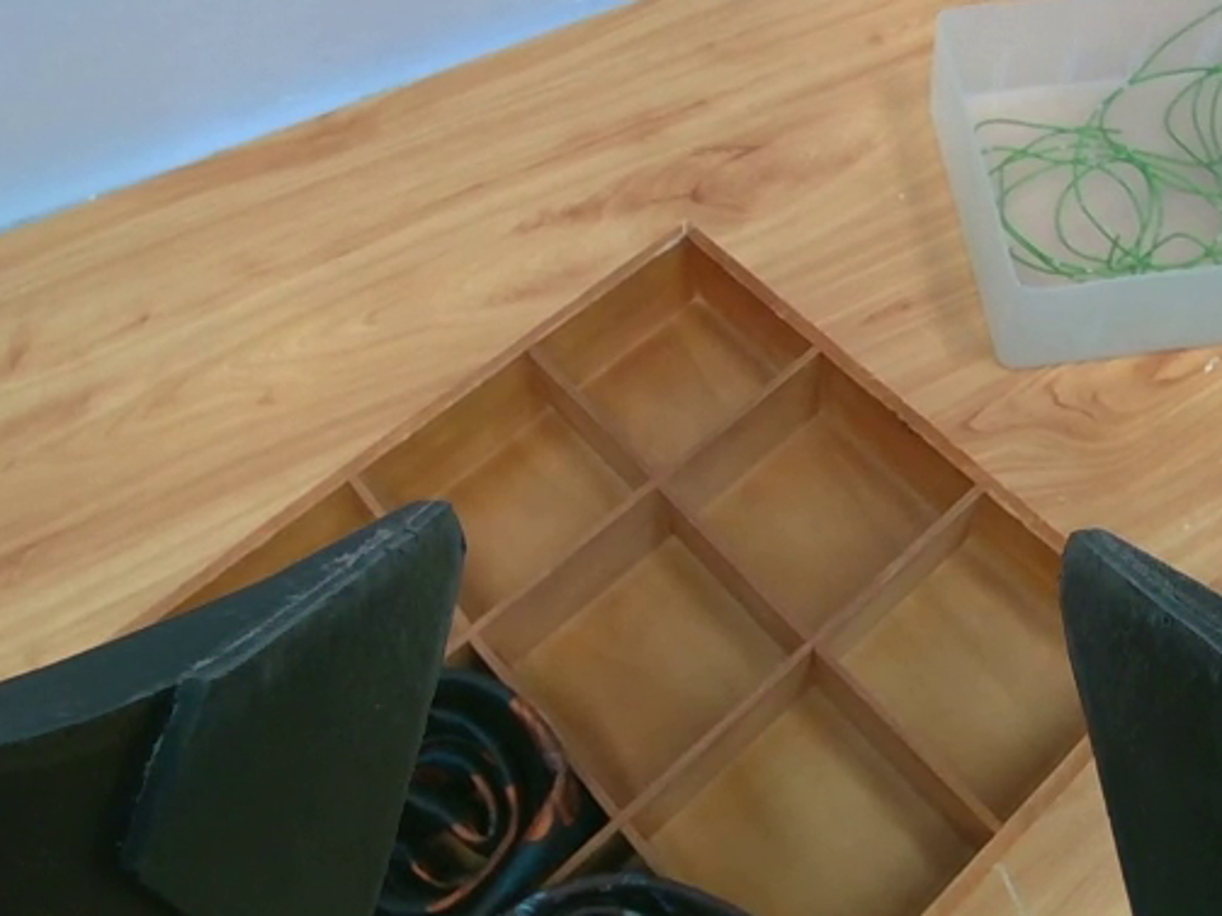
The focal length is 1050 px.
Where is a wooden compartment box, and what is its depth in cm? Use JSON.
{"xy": [761, 594], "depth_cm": 38.7}
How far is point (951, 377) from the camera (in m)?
0.459
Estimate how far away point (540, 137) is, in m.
0.548
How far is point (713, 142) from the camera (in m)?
0.539
